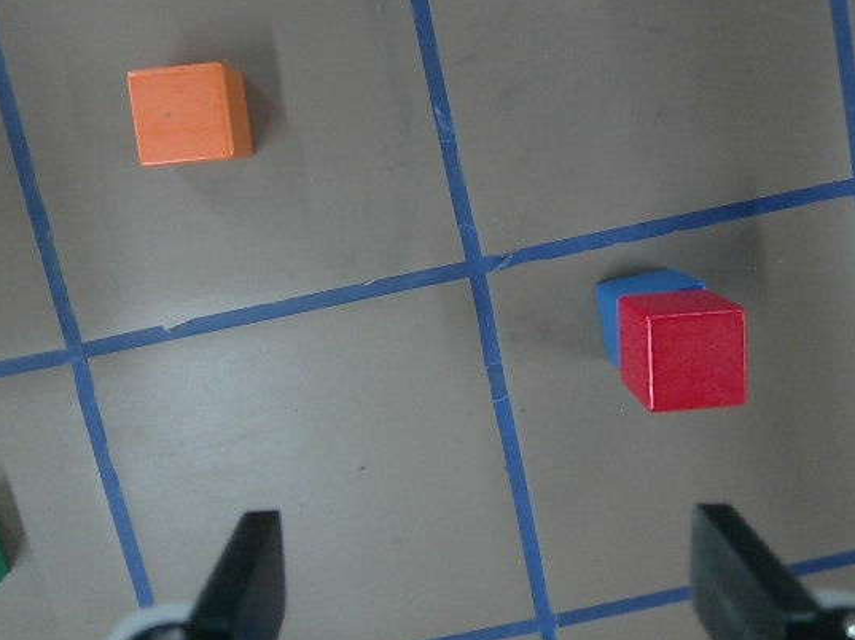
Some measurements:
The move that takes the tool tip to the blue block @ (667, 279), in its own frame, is 122mm right, 20mm up and 262mm forward.
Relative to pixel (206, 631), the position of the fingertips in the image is higher.
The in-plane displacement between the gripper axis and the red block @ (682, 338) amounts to 107mm right and 1mm up.
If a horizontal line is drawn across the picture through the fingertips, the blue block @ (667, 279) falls above it.
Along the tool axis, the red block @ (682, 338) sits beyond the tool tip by 189mm.
